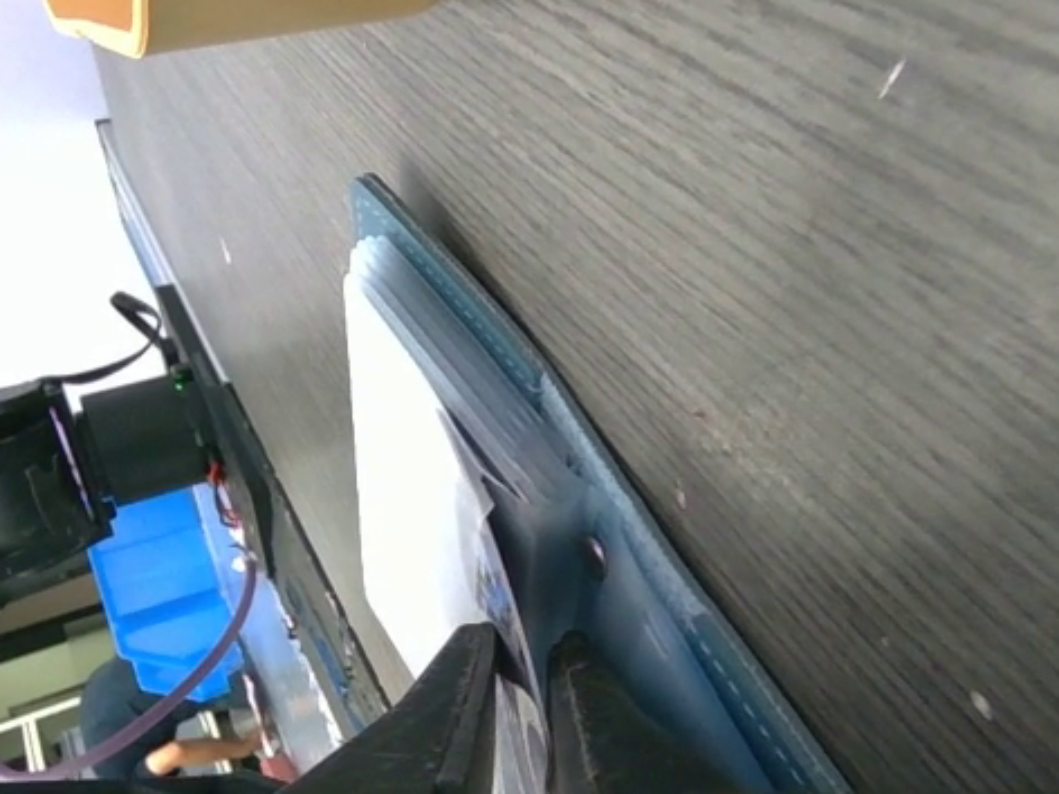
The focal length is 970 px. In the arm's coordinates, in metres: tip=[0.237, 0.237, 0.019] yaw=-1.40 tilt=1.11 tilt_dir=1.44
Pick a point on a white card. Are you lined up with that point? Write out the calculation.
White card: pixel (407, 472)
Where the gripper would land if lowered vertically: (592, 619)
Error right in the image ≈ -0.030 m
Error up in the image ≈ 0.016 m
Image right, in the arm's axes = (cos(yaw), sin(yaw)) = (cos(-1.40), sin(-1.40)) = (0.170, -0.985)
Image up, in the arm's axes = (-sin(yaw), cos(yaw)) = (0.985, 0.170)
Move = error right * image right + error up * image up = -0.030 * (0.170, -0.985) + 0.016 * (0.985, 0.170) = (0.011, 0.032) m
New position = tip + move = (0.237, 0.237) + (0.011, 0.032) = (0.248, 0.269) m
Length of the move = sqrt(0.011^2 + 0.032^2) = 0.034 m
Lined up (within 0.02 m)? 0.034 >= 0.02, so no
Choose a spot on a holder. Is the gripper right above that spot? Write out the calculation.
Holder: pixel (676, 629)
Where the gripper would land if lowered vertically: (592, 619)
Error right in the image ≈ 0.027 m
Error up in the image ≈ 0.022 m
Image right, in the arm's axes = (cos(yaw), sin(yaw)) = (cos(-1.40), sin(-1.40)) = (0.170, -0.985)
Image up, in the arm's axes = (-sin(yaw), cos(yaw)) = (0.985, 0.170)
Move = error right * image right + error up * image up = 0.027 * (0.170, -0.985) + 0.022 * (0.985, 0.170) = (0.026, -0.023) m
New position = tip + move = (0.237, 0.237) + (0.026, -0.023) = (0.263, 0.214) m
Length of the move = sqrt(0.026^2 + (-0.023)^2) = 0.035 m
Lined up (within 0.02 m)? 0.035 >= 0.02, so no
